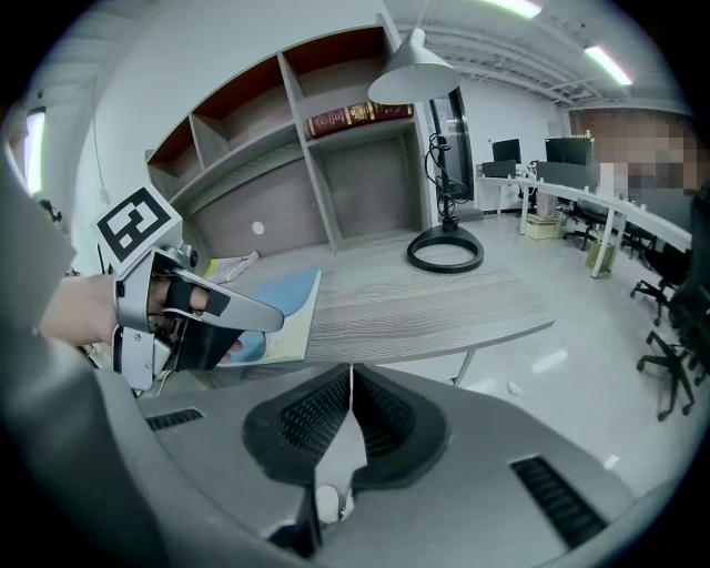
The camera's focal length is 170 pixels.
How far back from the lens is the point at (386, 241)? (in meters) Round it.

0.43

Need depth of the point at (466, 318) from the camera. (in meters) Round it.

0.17

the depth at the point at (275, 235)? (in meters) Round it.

0.58

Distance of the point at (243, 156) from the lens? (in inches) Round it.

14

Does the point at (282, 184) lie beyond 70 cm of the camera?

no

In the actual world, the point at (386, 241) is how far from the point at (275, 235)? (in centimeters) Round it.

41

